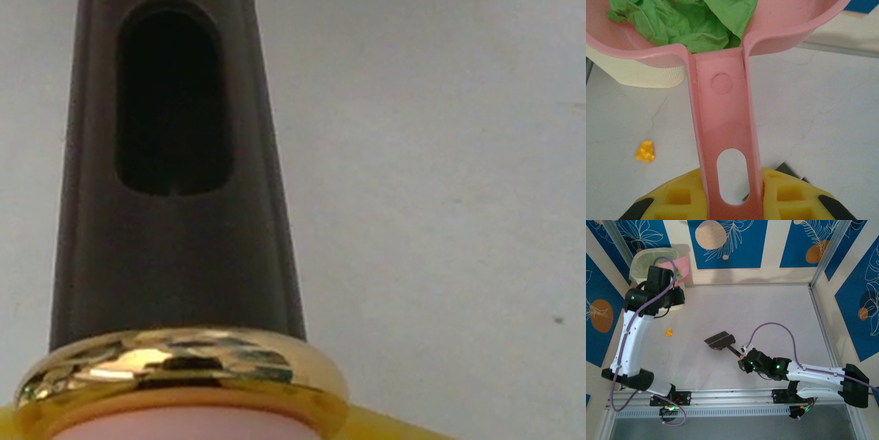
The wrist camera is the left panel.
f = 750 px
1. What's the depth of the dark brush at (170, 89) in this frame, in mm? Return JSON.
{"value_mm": 81}
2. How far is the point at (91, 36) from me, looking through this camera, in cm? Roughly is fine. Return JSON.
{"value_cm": 8}
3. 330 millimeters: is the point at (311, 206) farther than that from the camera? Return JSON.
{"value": false}
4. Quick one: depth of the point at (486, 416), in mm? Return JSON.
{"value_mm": 177}
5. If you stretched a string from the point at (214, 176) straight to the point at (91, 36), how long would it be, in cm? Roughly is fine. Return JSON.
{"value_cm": 2}
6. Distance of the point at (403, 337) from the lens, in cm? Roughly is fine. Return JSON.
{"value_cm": 18}
